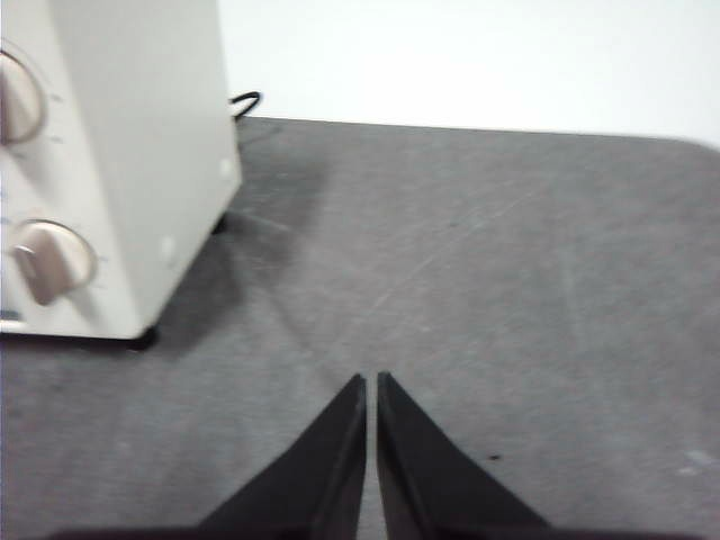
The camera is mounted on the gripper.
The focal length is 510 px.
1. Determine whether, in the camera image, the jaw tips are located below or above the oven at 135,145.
The jaw tips appear below the oven at 135,145 in the camera image.
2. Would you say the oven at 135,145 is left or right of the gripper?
Hmm, left.
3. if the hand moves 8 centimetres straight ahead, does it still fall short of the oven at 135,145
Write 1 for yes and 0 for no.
1
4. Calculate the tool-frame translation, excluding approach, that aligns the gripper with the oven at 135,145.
Move the gripper 11.2 centimetres left and 3.9 centimetres up.
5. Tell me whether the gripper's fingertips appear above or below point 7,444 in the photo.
In the photo, the gripper's fingertips are above point 7,444.
